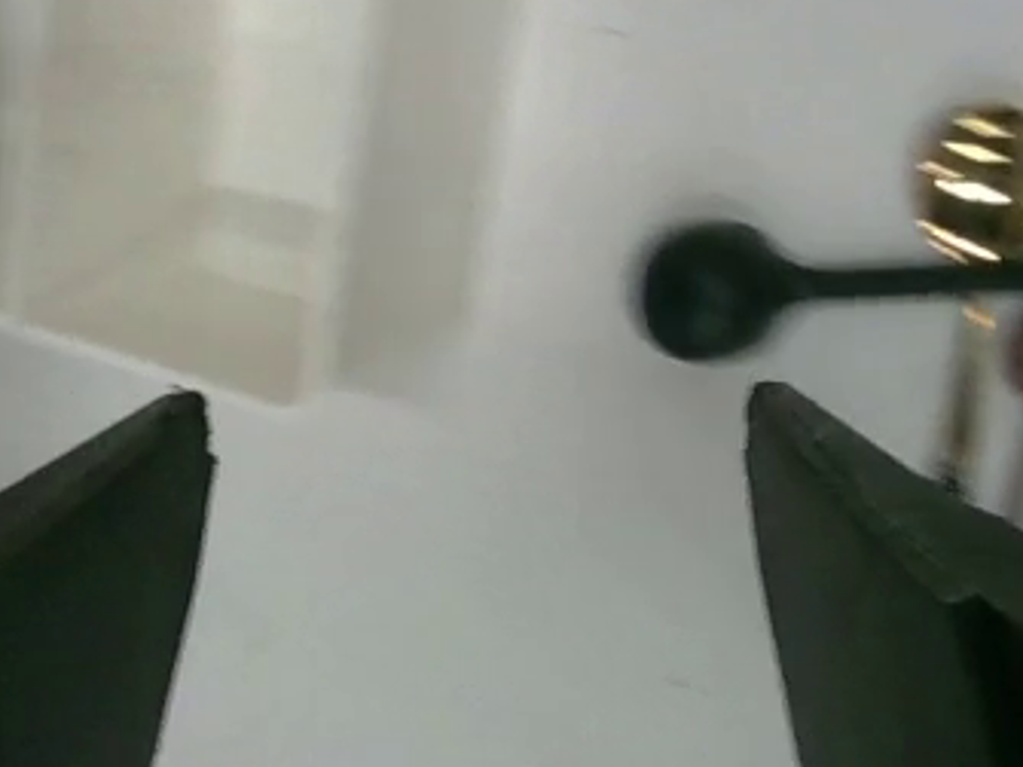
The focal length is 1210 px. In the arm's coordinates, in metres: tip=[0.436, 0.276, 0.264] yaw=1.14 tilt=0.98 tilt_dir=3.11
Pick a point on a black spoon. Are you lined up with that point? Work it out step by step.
Black spoon: pixel (709, 288)
Spot straight below the gripper: (907, 312)
Gap right in the image ≈ -0.053 m
Gap up in the image ≈ 0.008 m
Image right, in the arm's axes = (cos(yaw), sin(yaw)) = (cos(1.14), sin(1.14)) = (0.418, 0.909)
Image up, in the arm's axes = (-sin(yaw), cos(yaw)) = (-0.909, 0.418)
Move = gap right · image right + gap up · image up = -0.053 · (0.418, 0.909) + 0.008 · (-0.909, 0.418) = (-0.029, -0.045) m
Goal = tip + move = (0.436, 0.276) + (-0.029, -0.045) = (0.407, 0.231) m
Distance to move = √((-0.029)² + (-0.045)²) = 0.054 m
Lined up (within 0.02 m)? 0.054 ≥ 0.02, so no
